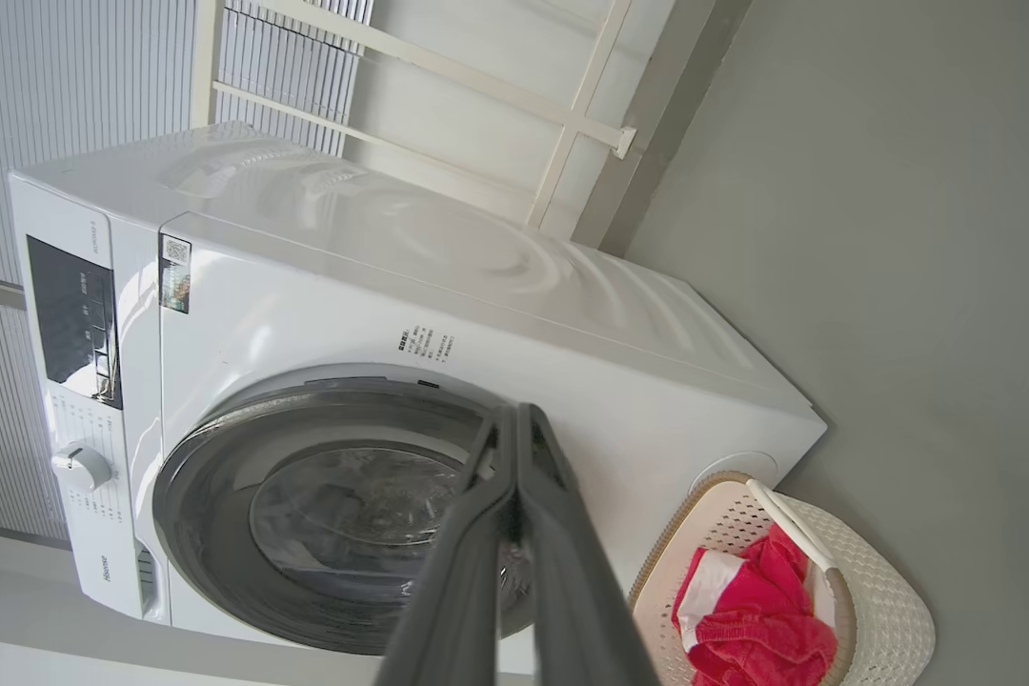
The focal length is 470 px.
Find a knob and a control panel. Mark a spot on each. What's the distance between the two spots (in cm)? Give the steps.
Knob: pixel (81, 465), depth ≈ 52.3 cm
Control panel: pixel (71, 313), depth ≈ 45.5 cm
Gap in the image plane ≈ 17.2 cm
Depth gap = 52.3 - 45.5 = 6.8 cm
Total distance = sqrt(gap in the image plane^2 + depth gap^2) = sqrt(17.2^2 + 6.8^2) = 18.5 cm
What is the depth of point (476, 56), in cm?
125.6
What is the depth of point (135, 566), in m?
0.63
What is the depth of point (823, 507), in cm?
56.0
